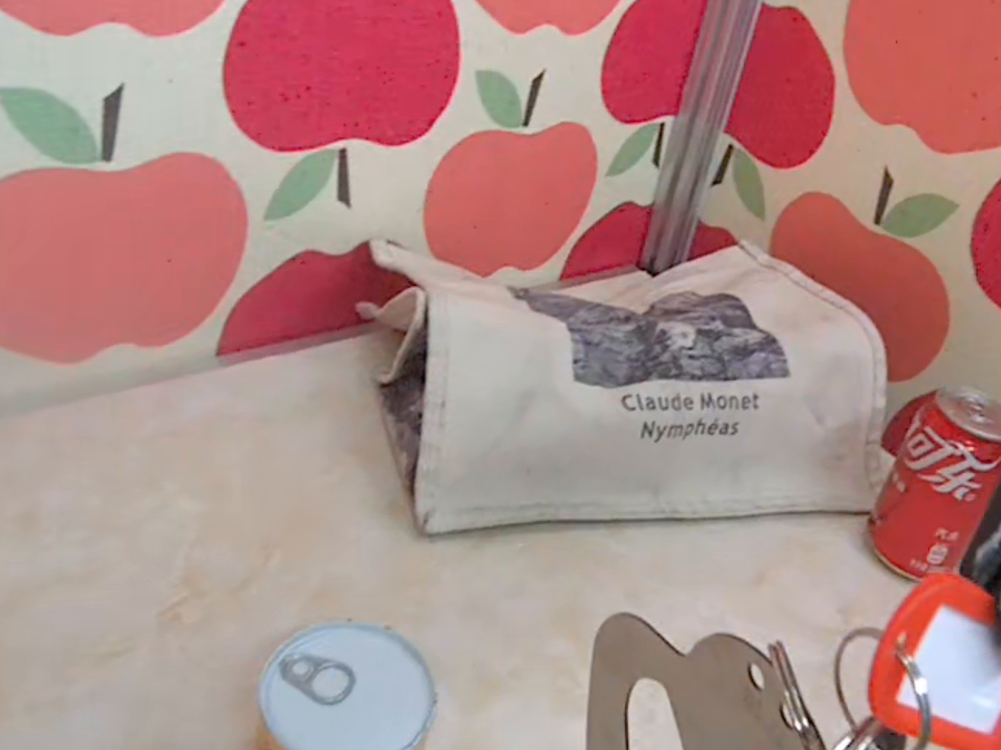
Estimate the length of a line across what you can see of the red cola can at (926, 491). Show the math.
Physical span ~ 12.2 cm
Endpoints: (892, 566), (973, 389)
Span in pixels = sqrt((973 - 892)**2 + (566 - 389)**2) = 195 px
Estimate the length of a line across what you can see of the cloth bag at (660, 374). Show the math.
Physical span ~ 36.2 cm
Endpoints: (383, 388), (883, 363)
Span in pixels = sqrt((883 - 383)**2 + (388 - 363)**2) = 501 px
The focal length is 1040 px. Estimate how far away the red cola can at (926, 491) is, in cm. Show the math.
Depth = focal length * physical span / span in pixels = 1040 * 12.2 / 195 = 65.1 cm
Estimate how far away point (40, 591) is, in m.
0.527
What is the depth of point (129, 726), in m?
0.478
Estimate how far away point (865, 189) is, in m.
0.886
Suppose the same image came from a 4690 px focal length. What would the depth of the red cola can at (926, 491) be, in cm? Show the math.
Depth = focal length * physical span / span in pixels = 4690 * 12.2 / 195 = 293.4 cm
